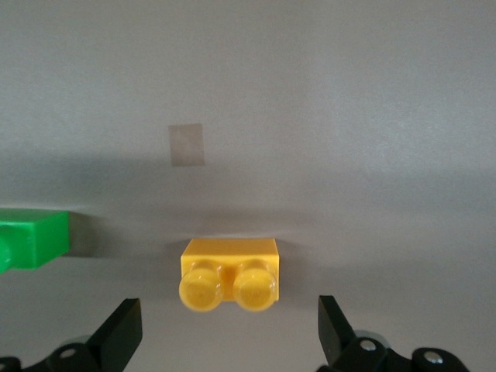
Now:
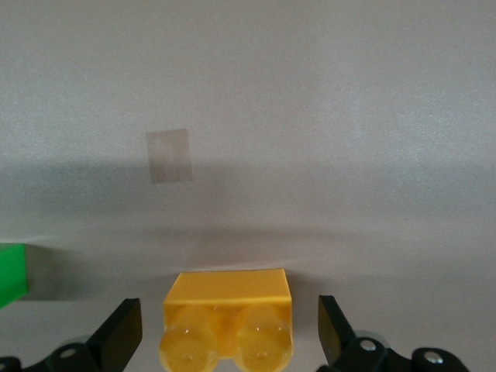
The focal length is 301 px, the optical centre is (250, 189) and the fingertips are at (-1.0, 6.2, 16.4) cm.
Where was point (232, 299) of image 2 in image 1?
[234, 256]
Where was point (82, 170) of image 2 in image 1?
[116, 153]
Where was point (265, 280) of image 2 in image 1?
[259, 245]
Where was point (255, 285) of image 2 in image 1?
[251, 248]
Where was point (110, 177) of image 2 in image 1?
[138, 160]
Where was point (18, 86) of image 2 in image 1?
[68, 84]
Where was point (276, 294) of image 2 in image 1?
[267, 254]
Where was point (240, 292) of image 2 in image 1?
[240, 252]
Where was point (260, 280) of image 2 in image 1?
[255, 245]
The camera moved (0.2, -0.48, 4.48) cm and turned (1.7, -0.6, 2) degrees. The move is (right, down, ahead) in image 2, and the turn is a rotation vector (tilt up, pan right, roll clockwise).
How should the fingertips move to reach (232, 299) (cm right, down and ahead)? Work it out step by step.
Match in image 1: (234, 256)
Lens distortion: small
Corrected for the turn = (234, 256) rotated by (-1.7, 0.6, -2) degrees = (240, 266)
Shift in y = 266 - 299 = -33 px
Pixels from centre = 266 - 189 = 77 px
Depth = (focal length * move down - pixels from centre * move ahead) / shift = (301 * (-0.48) - 77 * 4.48) / (-33) = (-144.48 - 344.96) / (-33) = -489.44 / (-33) = 14.8 cm
Right of the camera = (x - centre x) * depth / focal length = (232 - 250) * 14.8 / 301 = -0.9 cm
Down from the camera = (y - centre y) * depth / focal length = (299 - 189) * 14.8 / 301 = 5.4 cm
From the fingertips = (right, down, depth) - fingertips = (-0.9, 5.4, 14.8) - (-1.0, 6.2, 16.4) = (0.1, -0.8, -1.6) cm
Is that point where the fingertips would close? yes
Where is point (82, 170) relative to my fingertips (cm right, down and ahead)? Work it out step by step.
Match in image 1: (116, 153)
Lens distortion: small
Corrected for the turn = (116, 153) rotated by (-1.7, 0.6, -2) degrees = (119, 167)
Shift in x = 119 - 82 = 37 px
Pixels from centre = 119 - 250 = -131 px
Depth = (focal length * move right - pixels from centre * move ahead) / shift = (301 * 0.2 - (-131) * 4.48) / 37 = (60.2 - (-586.88)) / 37 = 647.08 / 37 = 17.5 cm
Right of the camera = (x - centre x) * depth / focal length = (82 - 250) * 17.5 / 301 = -9.8 cm
Down from the camera = (y - centre y) * depth / focal length = (170 - 189) * 17.5 / 301 = -1.1 cm
From the fingertips = (right, down, depth) - fingertips = (-9.8, -1.1, 17.5) - (-1.0, 6.2, 16.4) = (-8.8, -7.3, 1.1) cm
Is that point where the fingertips would close? no
